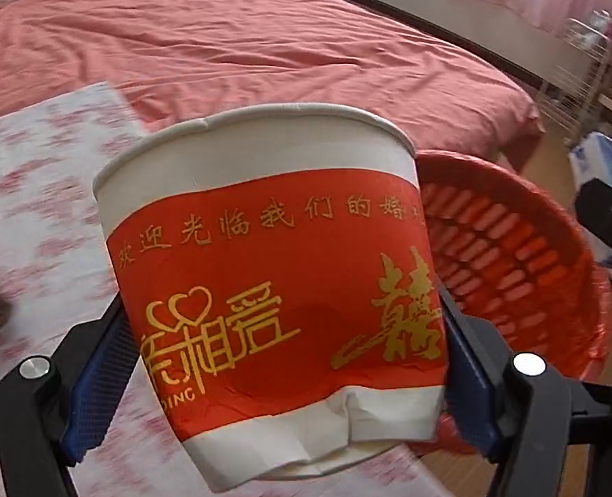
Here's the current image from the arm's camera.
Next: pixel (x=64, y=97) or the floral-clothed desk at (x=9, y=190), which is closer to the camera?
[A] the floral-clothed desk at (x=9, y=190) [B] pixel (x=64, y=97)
[A]
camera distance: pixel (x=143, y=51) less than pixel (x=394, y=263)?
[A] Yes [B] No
[B]
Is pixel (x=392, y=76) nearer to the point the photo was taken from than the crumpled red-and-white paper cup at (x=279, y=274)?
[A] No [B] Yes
[A]
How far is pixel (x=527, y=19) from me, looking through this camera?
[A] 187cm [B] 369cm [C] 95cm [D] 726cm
[A]
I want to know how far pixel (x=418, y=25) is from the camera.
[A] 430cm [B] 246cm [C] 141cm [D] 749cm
[B]
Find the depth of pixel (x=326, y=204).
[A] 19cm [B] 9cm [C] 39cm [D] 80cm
[B]
